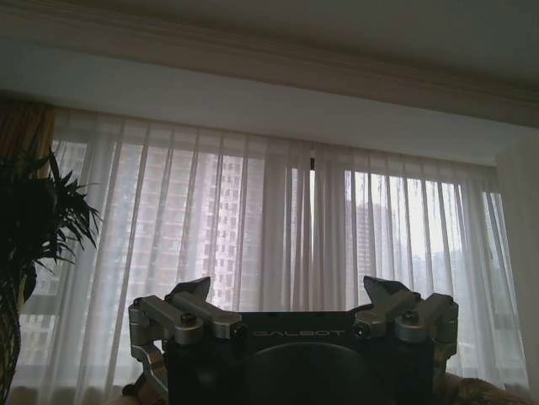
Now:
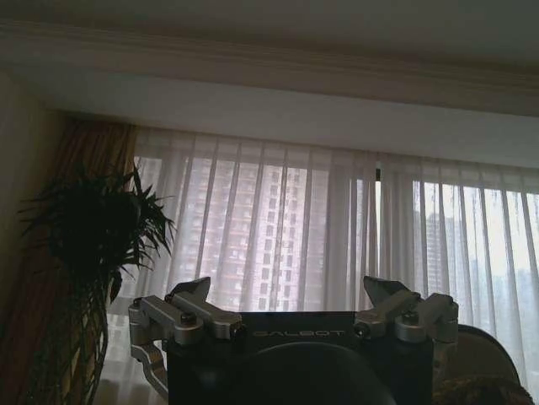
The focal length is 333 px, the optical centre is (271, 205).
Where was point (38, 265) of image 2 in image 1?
out of view
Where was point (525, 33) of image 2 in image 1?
[439, 35]
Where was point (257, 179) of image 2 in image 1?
[192, 167]
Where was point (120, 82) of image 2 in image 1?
[29, 54]
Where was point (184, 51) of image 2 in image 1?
[106, 26]
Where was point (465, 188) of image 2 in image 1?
[390, 178]
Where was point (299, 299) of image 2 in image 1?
[235, 288]
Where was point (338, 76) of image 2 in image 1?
[272, 63]
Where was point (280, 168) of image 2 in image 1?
[215, 156]
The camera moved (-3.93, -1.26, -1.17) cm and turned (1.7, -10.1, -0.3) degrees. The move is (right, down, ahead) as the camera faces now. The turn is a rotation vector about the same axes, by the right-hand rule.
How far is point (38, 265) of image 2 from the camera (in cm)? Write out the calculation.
Match in image 1: out of view, so can't triangulate
Depth ≈ 215.3 cm
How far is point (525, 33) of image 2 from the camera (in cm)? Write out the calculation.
Match in image 1: (439, 35)
Lens distortion: small
With the camera's turn undone = (439, 35) rotated by (-1.7, 10.1, 0.3) degrees = (518, 30)
Shift in x = 518 - 525 = -7 px, too small to triangulate
Depth ≈ 158.2 cm
